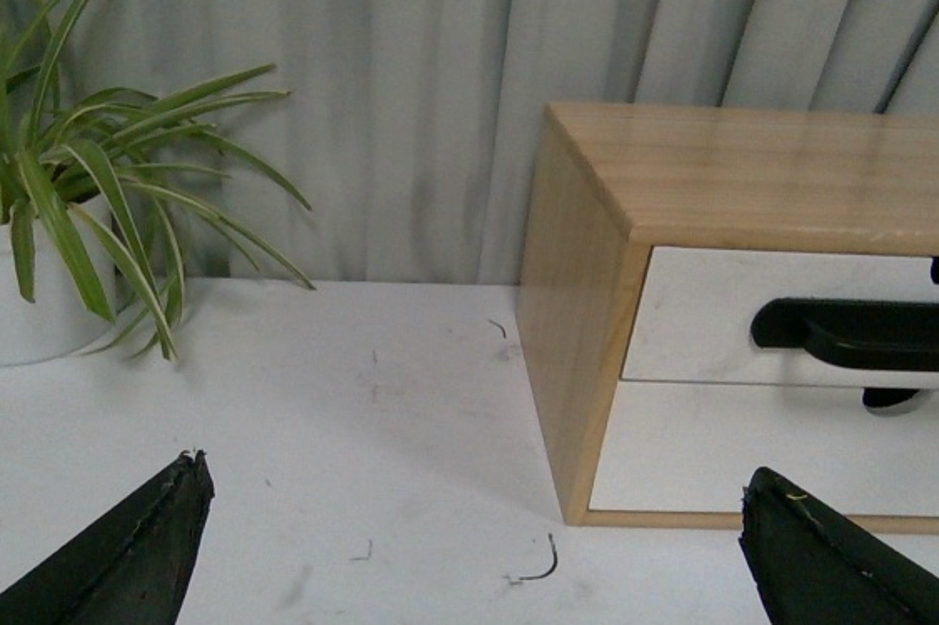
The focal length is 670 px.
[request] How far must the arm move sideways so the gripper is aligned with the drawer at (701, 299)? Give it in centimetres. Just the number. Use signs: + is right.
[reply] 14.0
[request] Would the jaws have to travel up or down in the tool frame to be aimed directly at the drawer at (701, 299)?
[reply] down
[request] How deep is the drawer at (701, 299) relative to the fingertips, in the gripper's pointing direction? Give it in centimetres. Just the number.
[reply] 21.8
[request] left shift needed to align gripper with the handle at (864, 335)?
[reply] no
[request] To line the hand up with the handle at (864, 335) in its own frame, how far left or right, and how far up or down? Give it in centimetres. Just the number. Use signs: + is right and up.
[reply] (21.9, -10.1)
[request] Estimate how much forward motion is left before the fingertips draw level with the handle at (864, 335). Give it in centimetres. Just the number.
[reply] 20.2
